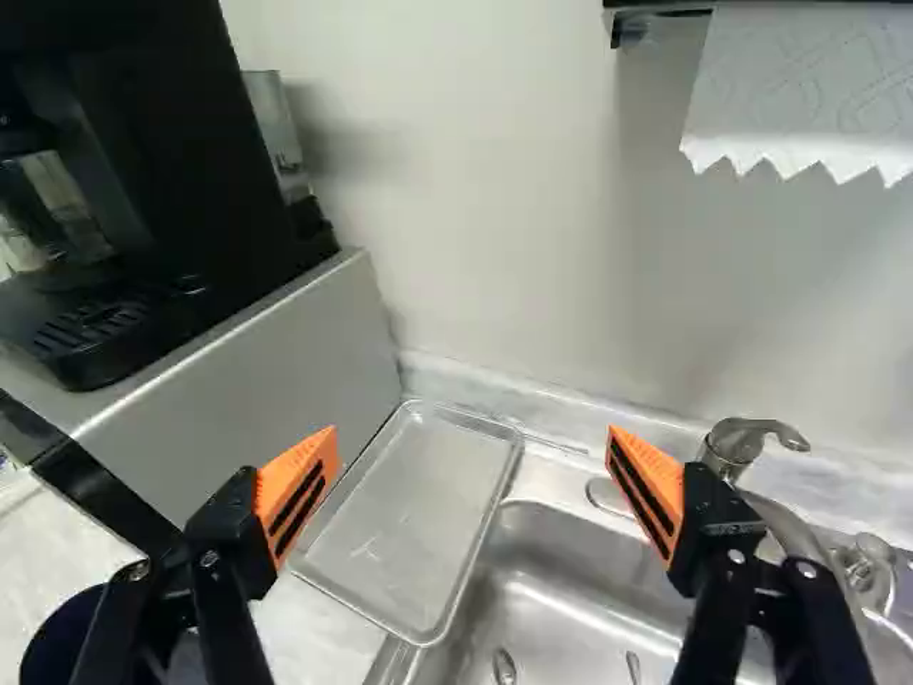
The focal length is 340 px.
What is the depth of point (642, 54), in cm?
29.8
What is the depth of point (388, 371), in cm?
58.7
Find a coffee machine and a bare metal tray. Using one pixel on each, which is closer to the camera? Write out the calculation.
Coffee machine: at (150, 221), depth ≈ 26.8 cm
Bare metal tray: at (397, 531), depth ≈ 48.0 cm
Comparison: 26.8 < 48.0
Closer to the camera: coffee machine
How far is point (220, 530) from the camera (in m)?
0.105
